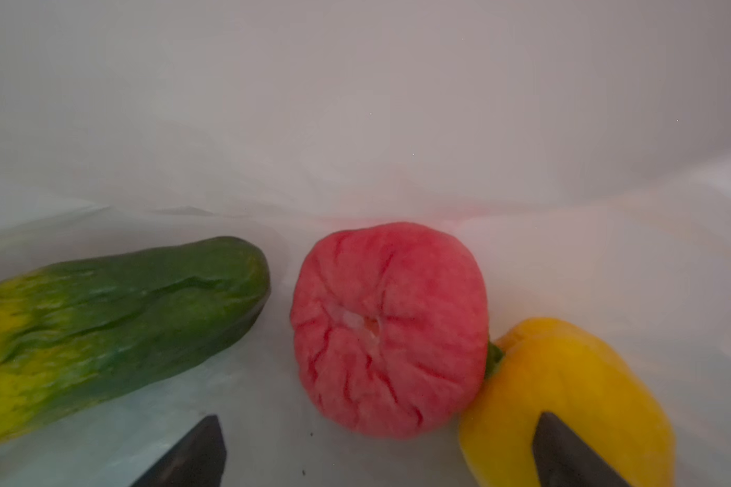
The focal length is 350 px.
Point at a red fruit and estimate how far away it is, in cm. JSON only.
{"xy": [389, 313], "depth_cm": 10.7}
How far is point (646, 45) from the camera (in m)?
0.32
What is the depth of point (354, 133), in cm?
21.6
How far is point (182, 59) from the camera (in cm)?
22.0
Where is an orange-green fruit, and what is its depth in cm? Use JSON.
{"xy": [51, 342], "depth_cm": 10.0}
